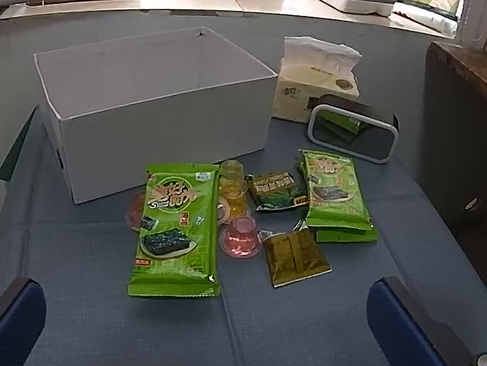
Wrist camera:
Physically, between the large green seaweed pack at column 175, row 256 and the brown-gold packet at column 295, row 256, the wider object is the large green seaweed pack.
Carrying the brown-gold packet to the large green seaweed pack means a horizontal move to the left in the frame.
